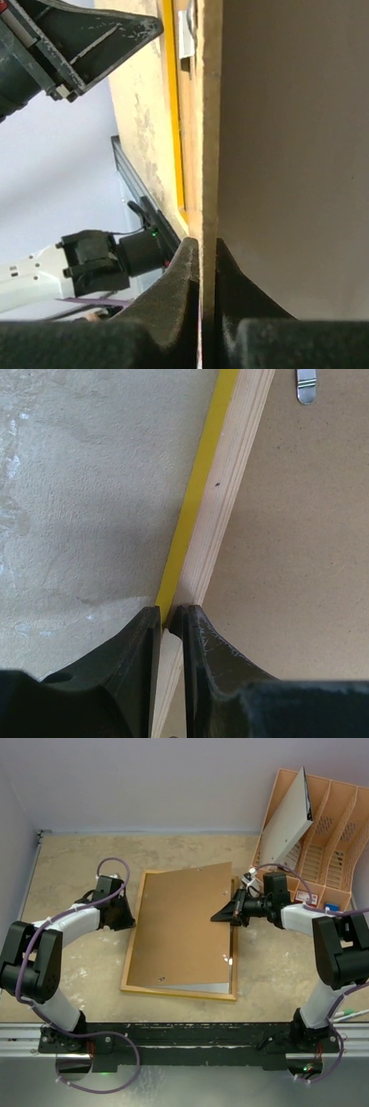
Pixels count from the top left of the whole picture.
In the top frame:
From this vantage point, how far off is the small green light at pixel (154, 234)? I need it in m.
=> It's 0.618 meters away.
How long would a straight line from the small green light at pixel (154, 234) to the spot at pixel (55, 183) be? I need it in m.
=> Just about 0.328 meters.
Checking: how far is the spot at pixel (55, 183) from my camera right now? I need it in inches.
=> The depth is 33.7 inches.
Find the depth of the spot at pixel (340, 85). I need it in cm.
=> About 18.5 centimeters from the camera.
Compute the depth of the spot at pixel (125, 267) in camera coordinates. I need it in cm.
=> Its depth is about 59.5 centimeters.
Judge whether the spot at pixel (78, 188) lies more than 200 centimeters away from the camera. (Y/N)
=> N
